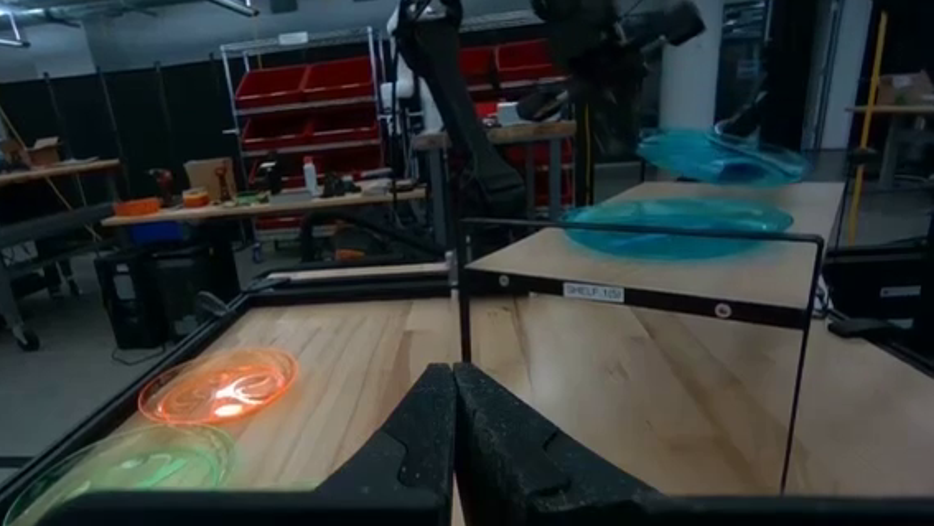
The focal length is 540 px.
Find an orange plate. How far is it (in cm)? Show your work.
Position in the image: (226, 385)
Opposite edges: (139, 407), (297, 367)
Apparent size = √((297 − 139)² + (407 − 367)²) = 163 px
Real size ≈ 16.0 cm
Distance = focal length × real size / apparent size = 540 × 16.0 / 163 = 53.0 cm
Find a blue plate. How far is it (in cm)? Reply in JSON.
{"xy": [682, 213], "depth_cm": 38.3}
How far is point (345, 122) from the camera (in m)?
3.626
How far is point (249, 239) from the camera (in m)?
4.378
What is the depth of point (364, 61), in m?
3.600
